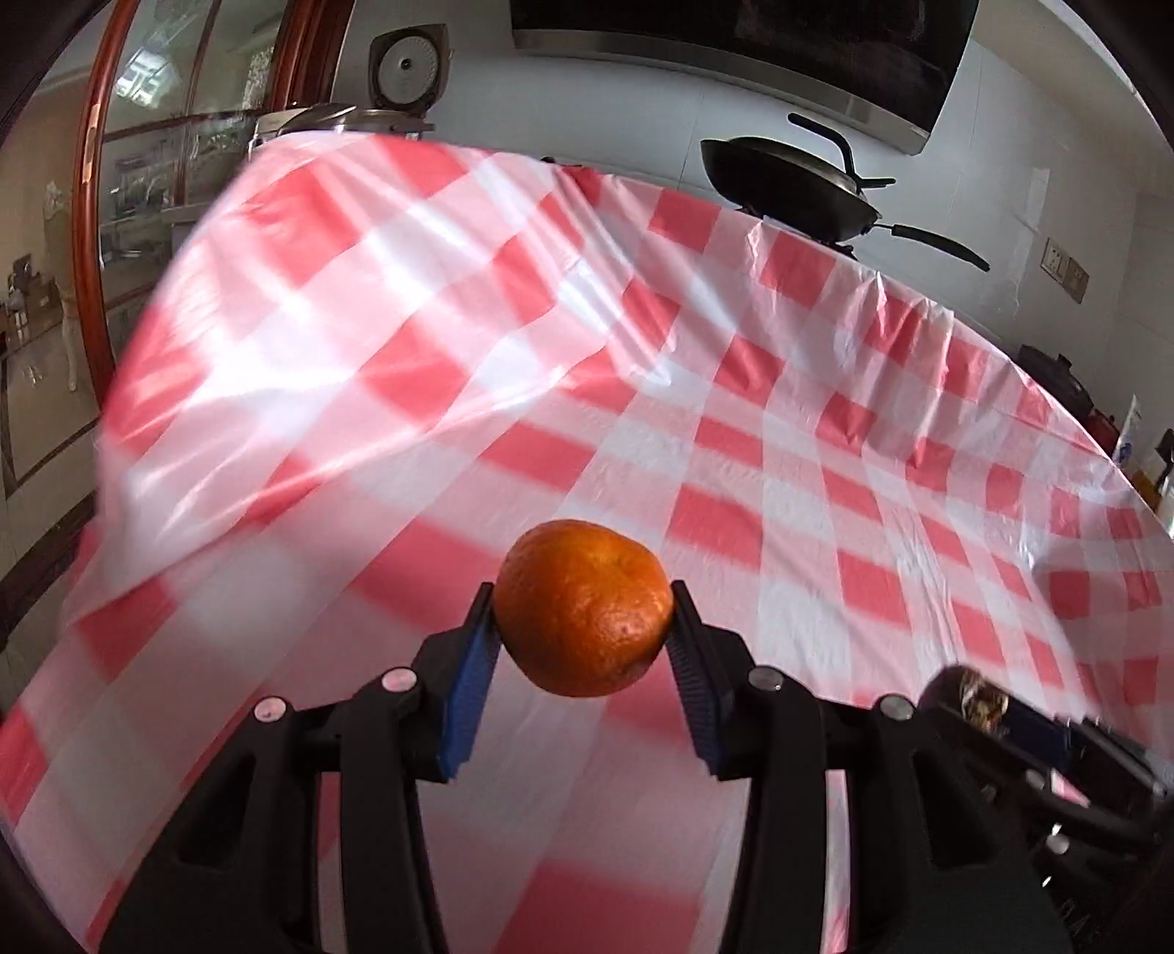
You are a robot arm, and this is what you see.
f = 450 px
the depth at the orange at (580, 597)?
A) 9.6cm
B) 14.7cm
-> A
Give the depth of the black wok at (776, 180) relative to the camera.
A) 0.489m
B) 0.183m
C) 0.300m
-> A
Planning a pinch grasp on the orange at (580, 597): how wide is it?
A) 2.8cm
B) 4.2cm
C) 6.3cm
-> B
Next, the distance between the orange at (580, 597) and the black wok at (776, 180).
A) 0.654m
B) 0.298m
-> A
